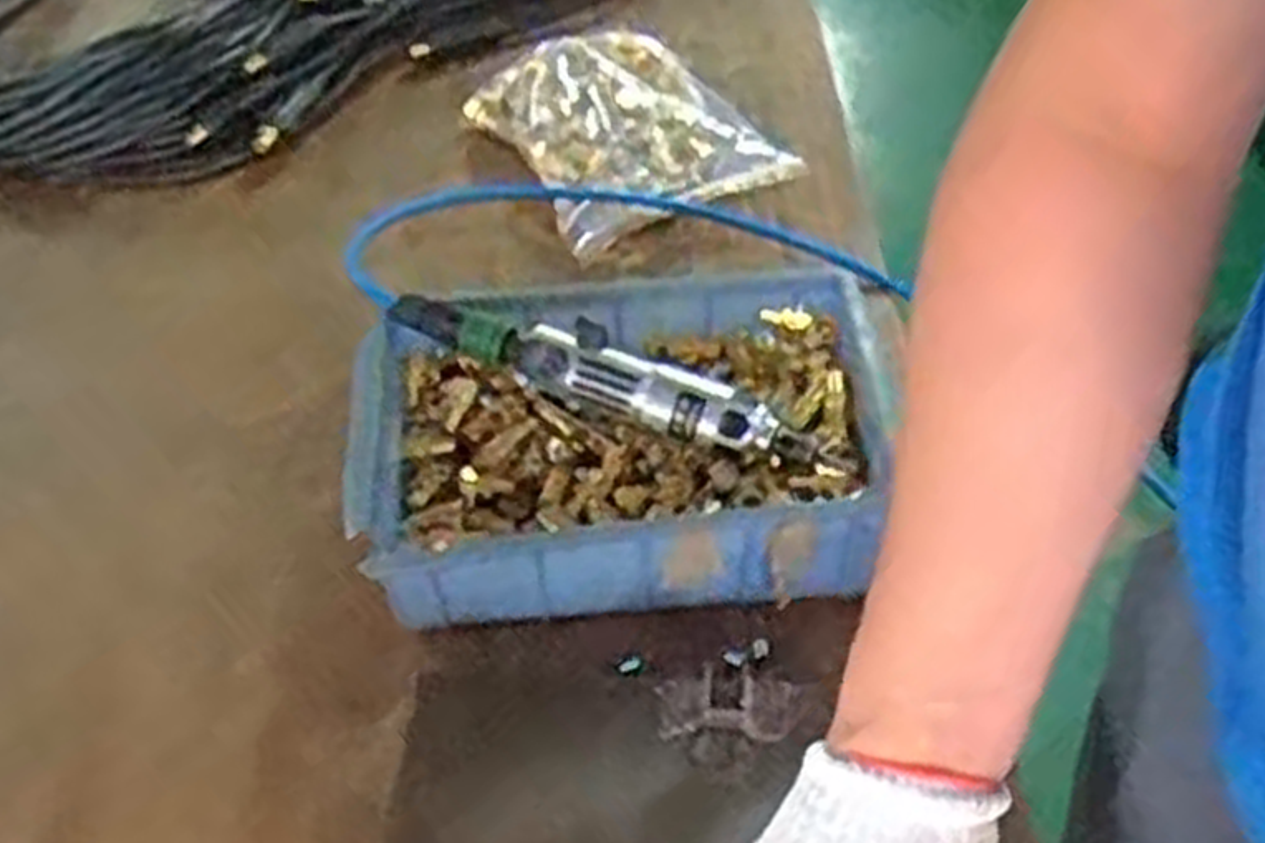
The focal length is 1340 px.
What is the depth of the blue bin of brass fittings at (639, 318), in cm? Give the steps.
Endpoints: (343, 470), (895, 424)
Real span: about 32.3 cm
Span in the image = sqrt((895 - 343)^2 + (470 - 424)^2) = 554 px
Distance from the camera = focal length * real span / span in the image = 1340 * 32.3 / 554 = 78.1 cm
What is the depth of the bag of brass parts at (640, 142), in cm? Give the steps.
Endpoints: (462, 108), (805, 172)
Real span: about 27.3 cm
Span in the image = sqrt((805 - 462)^2 + (172 - 108)^2) = 349 px
Distance from the camera = focal length * real span / span in the image = 1340 * 27.3 / 349 = 104.8 cm
